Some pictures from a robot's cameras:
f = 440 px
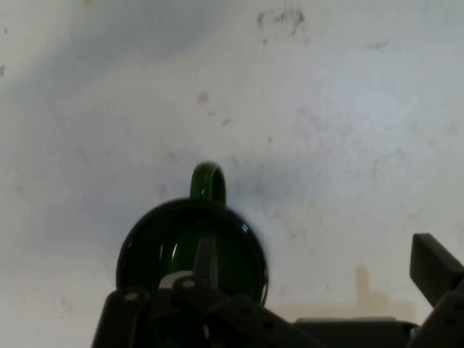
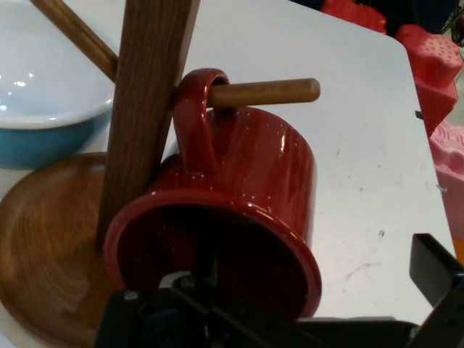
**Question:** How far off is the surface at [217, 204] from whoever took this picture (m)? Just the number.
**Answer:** 0.179

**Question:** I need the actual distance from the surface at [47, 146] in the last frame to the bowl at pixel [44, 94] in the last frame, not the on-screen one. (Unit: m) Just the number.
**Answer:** 0.097

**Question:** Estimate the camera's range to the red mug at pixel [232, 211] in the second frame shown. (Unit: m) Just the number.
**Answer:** 0.179

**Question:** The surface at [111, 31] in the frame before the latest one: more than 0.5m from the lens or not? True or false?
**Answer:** false

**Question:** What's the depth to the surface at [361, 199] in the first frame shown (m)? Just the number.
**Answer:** 0.312

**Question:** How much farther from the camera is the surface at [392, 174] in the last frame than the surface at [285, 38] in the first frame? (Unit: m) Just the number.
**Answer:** 0.108

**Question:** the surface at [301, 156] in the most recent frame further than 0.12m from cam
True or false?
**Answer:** true

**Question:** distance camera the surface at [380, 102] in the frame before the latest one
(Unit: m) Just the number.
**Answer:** 0.312

